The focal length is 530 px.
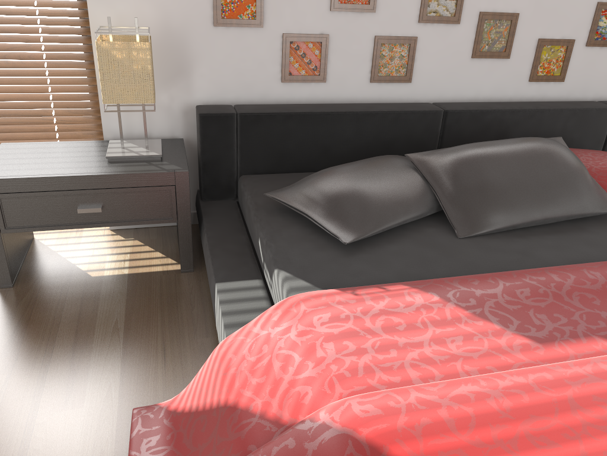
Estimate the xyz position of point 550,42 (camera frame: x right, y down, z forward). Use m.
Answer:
(1.18, -0.88, 2.50)

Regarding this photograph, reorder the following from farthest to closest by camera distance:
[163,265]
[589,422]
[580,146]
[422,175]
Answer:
[580,146]
[163,265]
[422,175]
[589,422]

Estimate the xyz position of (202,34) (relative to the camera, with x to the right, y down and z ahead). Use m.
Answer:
(-0.41, -0.78, 2.11)

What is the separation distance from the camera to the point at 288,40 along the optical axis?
220 cm

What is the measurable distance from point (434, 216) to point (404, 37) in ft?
2.92

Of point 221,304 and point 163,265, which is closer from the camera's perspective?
point 221,304

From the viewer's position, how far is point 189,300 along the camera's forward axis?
191cm

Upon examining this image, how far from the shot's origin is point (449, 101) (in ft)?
8.27

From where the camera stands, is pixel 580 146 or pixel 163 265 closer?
pixel 163 265

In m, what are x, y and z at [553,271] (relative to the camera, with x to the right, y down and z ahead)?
(0.73, 0.13, 1.53)

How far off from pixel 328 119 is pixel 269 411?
1389 mm

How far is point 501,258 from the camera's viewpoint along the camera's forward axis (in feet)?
5.45

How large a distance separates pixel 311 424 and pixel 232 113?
4.62 feet

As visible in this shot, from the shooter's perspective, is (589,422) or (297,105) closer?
(589,422)

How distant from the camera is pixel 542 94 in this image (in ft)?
8.63

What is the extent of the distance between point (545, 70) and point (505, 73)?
0.22 m

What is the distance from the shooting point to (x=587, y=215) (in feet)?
6.30

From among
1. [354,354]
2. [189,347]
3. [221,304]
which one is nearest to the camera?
[354,354]

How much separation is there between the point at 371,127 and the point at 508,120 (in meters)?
0.67

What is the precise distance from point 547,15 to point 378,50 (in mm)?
844

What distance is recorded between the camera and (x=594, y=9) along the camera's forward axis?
2494mm

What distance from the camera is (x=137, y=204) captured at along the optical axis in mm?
1907

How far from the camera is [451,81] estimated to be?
248 cm
